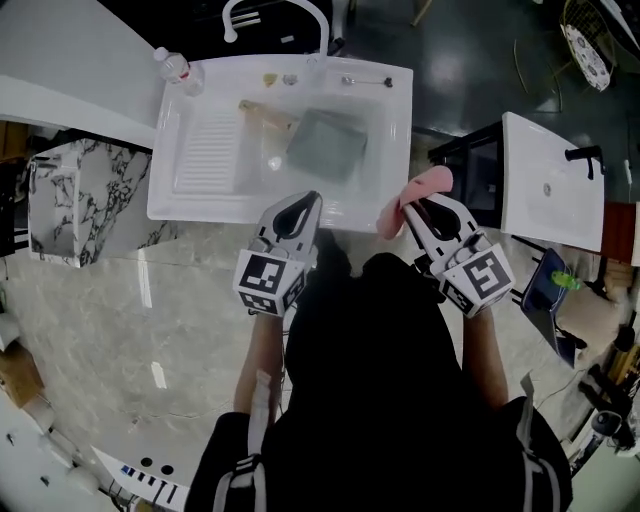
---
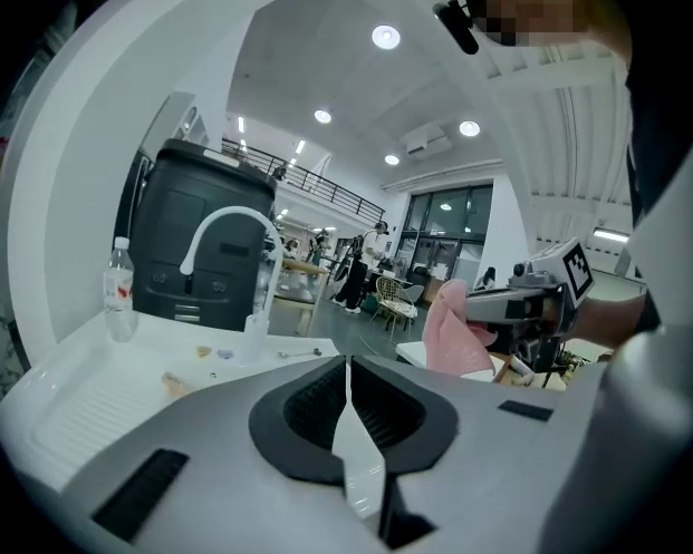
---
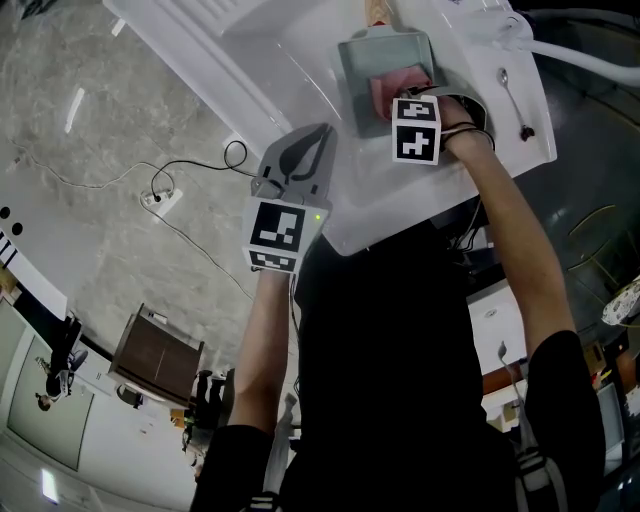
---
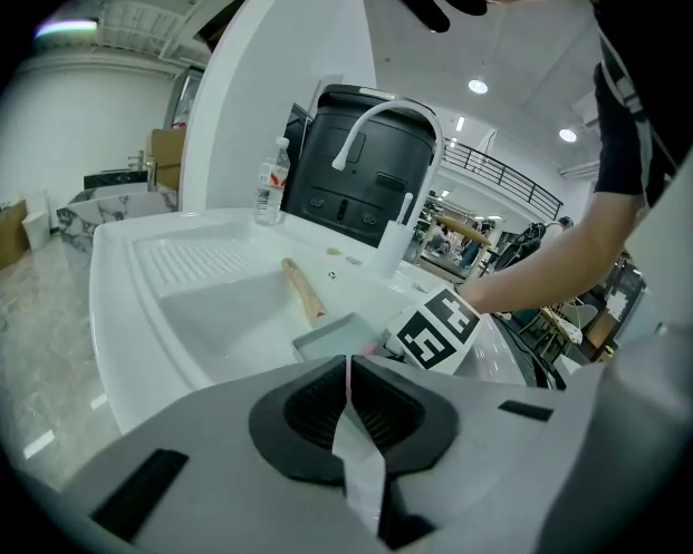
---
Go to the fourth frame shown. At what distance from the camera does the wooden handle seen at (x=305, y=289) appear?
Around 1 ft
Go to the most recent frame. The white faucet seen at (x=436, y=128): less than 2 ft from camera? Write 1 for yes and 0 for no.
1
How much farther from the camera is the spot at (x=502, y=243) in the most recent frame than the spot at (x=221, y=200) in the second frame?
12 ft
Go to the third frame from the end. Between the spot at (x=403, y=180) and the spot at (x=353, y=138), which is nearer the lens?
The spot at (x=353, y=138)
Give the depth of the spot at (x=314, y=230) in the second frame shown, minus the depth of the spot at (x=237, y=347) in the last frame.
19 ft
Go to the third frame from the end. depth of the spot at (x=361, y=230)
Around 22 ft
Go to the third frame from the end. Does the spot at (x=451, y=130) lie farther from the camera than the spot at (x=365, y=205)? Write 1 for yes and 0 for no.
0
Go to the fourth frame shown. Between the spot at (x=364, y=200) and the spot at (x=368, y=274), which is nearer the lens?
The spot at (x=368, y=274)
